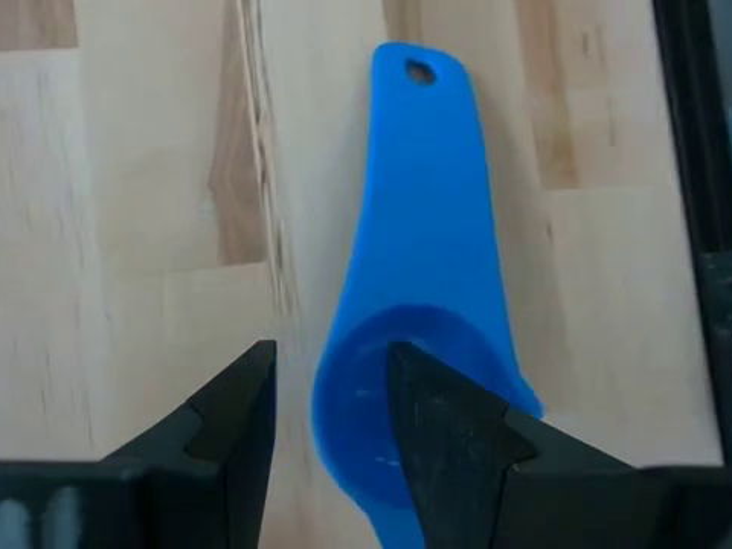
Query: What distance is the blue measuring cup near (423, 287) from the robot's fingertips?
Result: 31 millimeters
